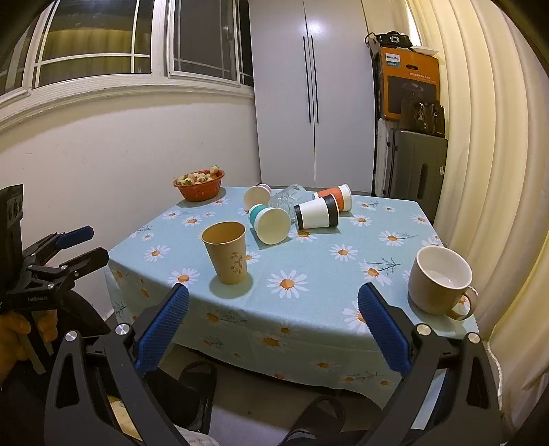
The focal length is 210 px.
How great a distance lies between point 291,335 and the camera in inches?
10.68

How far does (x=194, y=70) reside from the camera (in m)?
0.960

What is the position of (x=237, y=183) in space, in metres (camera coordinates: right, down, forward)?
(-0.269, -0.351, 1.631)

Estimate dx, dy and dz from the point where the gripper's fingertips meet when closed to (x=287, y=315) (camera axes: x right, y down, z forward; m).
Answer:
(0.020, 0.084, 0.143)

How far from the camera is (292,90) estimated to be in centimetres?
145.6

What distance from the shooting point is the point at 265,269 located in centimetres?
36.5

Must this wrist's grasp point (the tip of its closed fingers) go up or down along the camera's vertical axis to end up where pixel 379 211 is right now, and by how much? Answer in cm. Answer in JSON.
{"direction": "up", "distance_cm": 8.3}

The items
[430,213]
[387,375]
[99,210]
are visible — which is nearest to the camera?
[387,375]

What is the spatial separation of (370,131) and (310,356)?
5.435 ft

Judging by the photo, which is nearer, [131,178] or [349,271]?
[349,271]

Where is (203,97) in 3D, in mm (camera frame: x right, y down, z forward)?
(-415, -787, 1050)

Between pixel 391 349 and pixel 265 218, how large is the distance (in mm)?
352

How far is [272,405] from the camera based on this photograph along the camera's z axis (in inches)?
17.54

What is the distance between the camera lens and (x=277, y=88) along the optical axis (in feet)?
4.863

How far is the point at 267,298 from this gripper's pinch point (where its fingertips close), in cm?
18.8

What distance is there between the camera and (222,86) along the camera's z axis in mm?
1180

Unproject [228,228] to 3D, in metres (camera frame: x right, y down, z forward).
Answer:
(-0.072, 0.001, 0.342)

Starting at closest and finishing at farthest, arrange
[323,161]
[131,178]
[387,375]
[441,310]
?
[441,310]
[387,375]
[131,178]
[323,161]

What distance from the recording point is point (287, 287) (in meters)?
0.323

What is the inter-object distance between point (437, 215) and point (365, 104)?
98.5cm

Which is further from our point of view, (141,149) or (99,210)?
(141,149)

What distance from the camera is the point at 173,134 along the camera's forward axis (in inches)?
35.75

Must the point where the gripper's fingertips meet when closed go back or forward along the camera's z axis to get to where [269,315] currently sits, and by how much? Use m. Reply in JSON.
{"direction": "forward", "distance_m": 0.147}

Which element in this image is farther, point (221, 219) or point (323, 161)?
point (323, 161)

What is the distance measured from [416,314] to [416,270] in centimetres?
6.8

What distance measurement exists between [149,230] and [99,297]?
440 millimetres

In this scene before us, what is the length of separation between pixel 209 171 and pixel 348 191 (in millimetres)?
523
